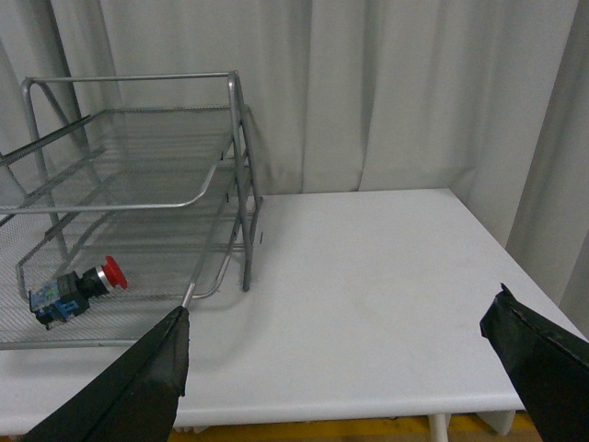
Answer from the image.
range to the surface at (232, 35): 58 centimetres.
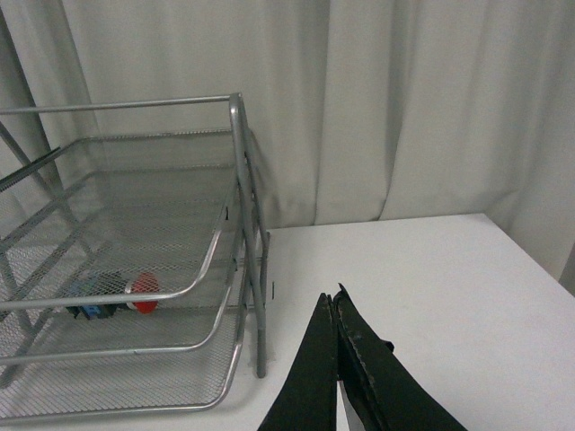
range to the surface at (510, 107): 52 centimetres.
